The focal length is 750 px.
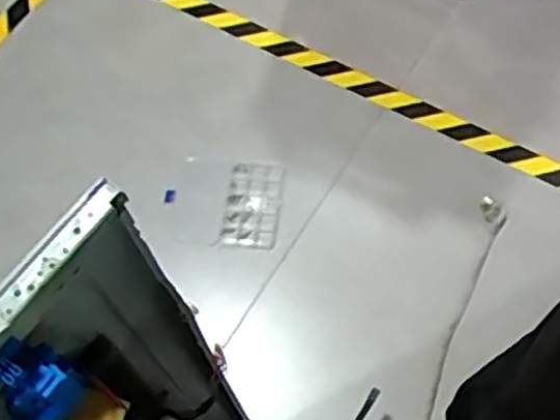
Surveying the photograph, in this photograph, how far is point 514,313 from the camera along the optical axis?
1202mm

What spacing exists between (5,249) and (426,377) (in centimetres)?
84.1

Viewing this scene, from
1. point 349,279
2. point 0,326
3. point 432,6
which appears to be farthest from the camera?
point 432,6

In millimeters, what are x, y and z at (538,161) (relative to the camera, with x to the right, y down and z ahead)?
(483, -90, 1380)

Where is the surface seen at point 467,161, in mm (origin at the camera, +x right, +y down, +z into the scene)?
(357, -92, 1417)

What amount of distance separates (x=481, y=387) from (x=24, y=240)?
0.975m

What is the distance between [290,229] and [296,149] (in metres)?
0.166

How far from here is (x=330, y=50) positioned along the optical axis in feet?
5.155

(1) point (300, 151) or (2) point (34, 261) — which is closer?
(2) point (34, 261)

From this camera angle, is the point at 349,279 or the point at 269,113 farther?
the point at 269,113

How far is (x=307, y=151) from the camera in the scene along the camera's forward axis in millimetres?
1404

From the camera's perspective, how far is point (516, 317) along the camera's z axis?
119.5 centimetres

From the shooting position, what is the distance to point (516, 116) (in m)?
1.416

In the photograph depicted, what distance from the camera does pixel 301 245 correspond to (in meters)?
1.340

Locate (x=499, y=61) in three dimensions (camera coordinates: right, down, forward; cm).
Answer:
(42.8, -29.0, 146.0)

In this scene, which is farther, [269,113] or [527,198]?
[269,113]

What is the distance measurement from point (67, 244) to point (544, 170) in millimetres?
1120

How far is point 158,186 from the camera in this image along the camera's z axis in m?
1.392

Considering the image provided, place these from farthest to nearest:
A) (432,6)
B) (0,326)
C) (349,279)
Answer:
1. (432,6)
2. (349,279)
3. (0,326)

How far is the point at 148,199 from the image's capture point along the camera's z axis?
137.8 centimetres

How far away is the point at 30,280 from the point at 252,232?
35.92 inches

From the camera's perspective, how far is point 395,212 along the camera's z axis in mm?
1402

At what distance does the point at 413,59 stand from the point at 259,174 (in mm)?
399
